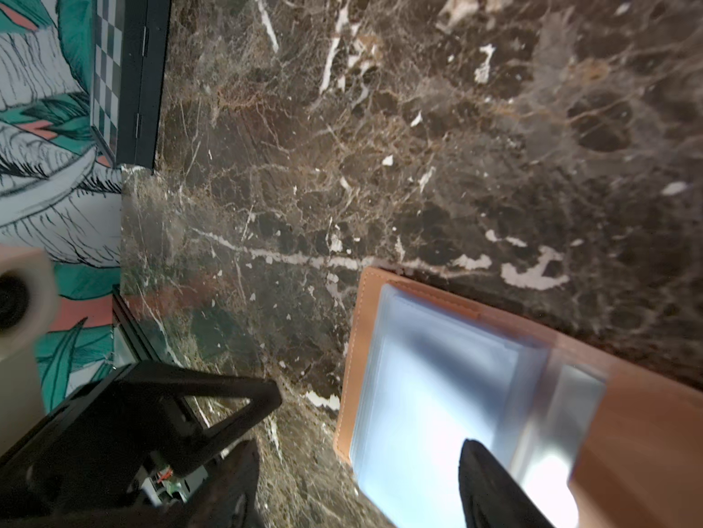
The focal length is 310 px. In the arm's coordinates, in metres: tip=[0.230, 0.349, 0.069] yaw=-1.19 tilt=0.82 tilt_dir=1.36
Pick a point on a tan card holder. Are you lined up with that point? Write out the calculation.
Tan card holder: pixel (683, 470)
Spot straight below the gripper: (430, 404)
Gap right in the picture ≈ 0.074 m
Gap up in the picture ≈ 0.003 m
Picture right, in the arm's axes = (cos(yaw), sin(yaw)) = (cos(-1.19), sin(-1.19)) = (0.372, -0.928)
Picture up, in the arm's axes = (-sin(yaw), cos(yaw)) = (0.928, 0.372)
Move = gap right · picture right + gap up · picture up = 0.074 · (0.372, -0.928) + 0.003 · (0.928, 0.372) = (0.030, -0.068) m
New position = tip + move = (0.230, 0.349) + (0.030, -0.068) = (0.260, 0.281) m
Length of the move = √(0.030² + (-0.068)²) = 0.074 m
Lined up (within 0.02 m)? 0.074 ≥ 0.02, so no
